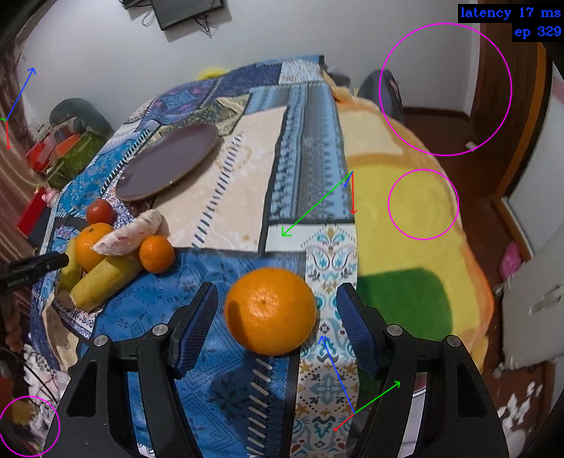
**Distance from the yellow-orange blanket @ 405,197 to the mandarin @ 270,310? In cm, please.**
18.4 centimetres

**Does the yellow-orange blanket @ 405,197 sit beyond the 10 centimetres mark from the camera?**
yep

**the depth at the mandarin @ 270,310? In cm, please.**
12.7 centimetres

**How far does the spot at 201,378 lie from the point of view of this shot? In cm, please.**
12.8 centimetres

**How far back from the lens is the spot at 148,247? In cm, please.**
18.1 centimetres

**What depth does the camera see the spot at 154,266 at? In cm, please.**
18.2 centimetres

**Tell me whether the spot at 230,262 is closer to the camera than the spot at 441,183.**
yep

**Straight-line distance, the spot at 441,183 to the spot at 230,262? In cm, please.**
30.2 centimetres

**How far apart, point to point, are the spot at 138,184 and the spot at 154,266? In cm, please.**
18.9 centimetres

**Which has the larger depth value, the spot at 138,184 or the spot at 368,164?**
the spot at 138,184

